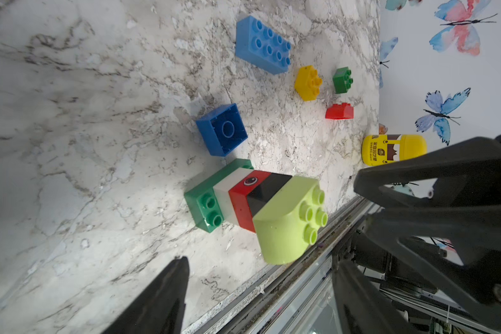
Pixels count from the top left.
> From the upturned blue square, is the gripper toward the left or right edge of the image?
Right
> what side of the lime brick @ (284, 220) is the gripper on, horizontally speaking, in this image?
Left
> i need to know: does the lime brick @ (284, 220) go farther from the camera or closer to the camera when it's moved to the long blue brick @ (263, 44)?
Farther
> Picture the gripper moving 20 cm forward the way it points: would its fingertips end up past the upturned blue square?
Yes
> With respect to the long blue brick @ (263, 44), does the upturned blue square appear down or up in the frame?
Down
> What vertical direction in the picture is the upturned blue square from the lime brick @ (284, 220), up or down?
Up
